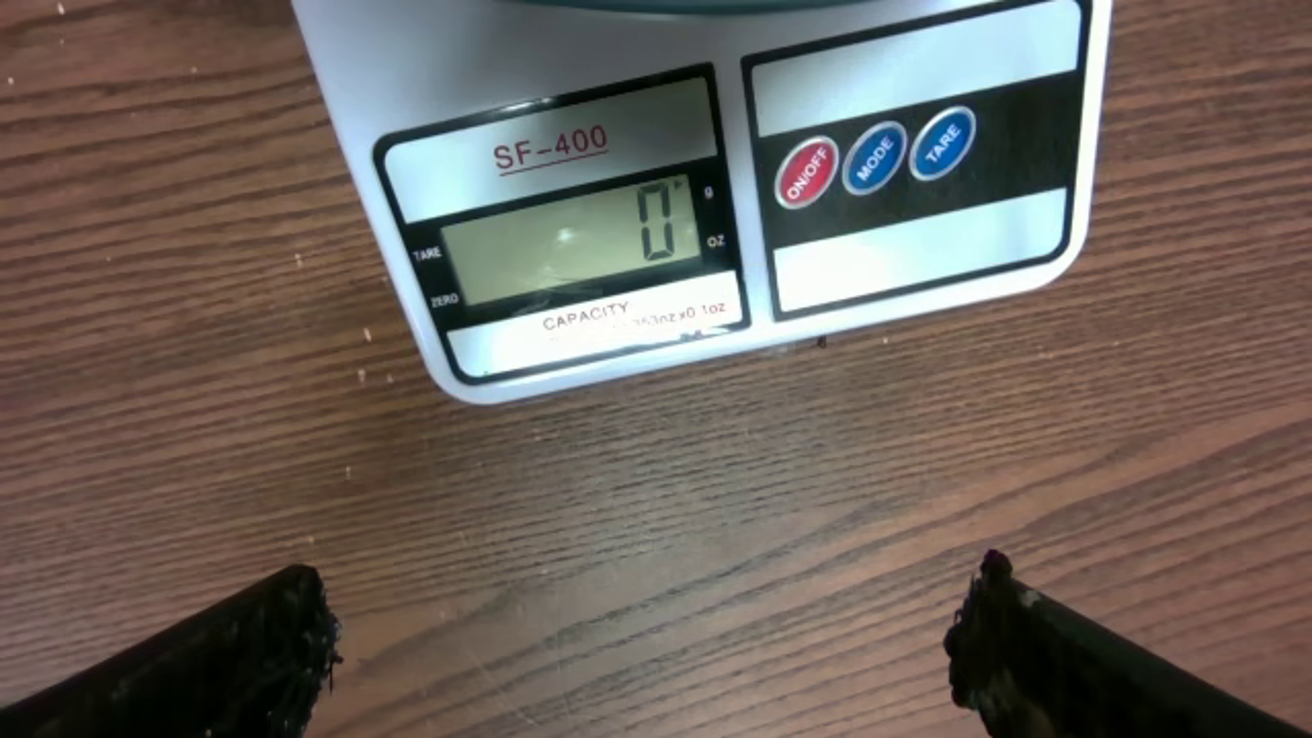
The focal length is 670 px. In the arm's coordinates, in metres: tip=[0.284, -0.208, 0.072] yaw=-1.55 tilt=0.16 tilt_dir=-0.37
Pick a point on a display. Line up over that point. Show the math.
Display: pixel (558, 244)
Spot straight below the gripper: (635, 407)
Error right in the image: about -0.017 m
Error up in the image: about 0.043 m
Image right, in the arm's axes = (cos(yaw), sin(yaw)) = (cos(-1.55), sin(-1.55)) = (0.021, -1.000)
Image up, in the arm's axes = (-sin(yaw), cos(yaw)) = (1.000, 0.021)
Move = error right * image right + error up * image up = -0.017 * (0.021, -1.000) + 0.043 * (1.000, 0.021) = (0.043, 0.018) m
Goal = tip + move = (0.284, -0.208) + (0.043, 0.018) = (0.327, -0.190) m
Length of the move = sqrt(0.043^2 + 0.018^2) = 0.047 m
Already lined up (within 0.02 m)? 0.047 >= 0.02, so no
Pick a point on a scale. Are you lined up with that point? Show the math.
Scale: pixel (671, 187)
Spot straight below the gripper: (635, 407)
Error right in the image: about 0.007 m
Error up in the image: about 0.056 m
Image right, in the arm's axes = (cos(yaw), sin(yaw)) = (cos(-1.55), sin(-1.55)) = (0.021, -1.000)
Image up, in the arm's axes = (-sin(yaw), cos(yaw)) = (1.000, 0.021)
Move = error right * image right + error up * image up = 0.007 * (0.021, -1.000) + 0.056 * (1.000, 0.021) = (0.056, -0.006) m
Goal = tip + move = (0.284, -0.208) + (0.056, -0.006) = (0.340, -0.214) m
Length of the move = sqrt(0.056^2 + (-0.006)^2) = 0.056 m
Lined up (within 0.02 m)? 0.056 >= 0.02, so no
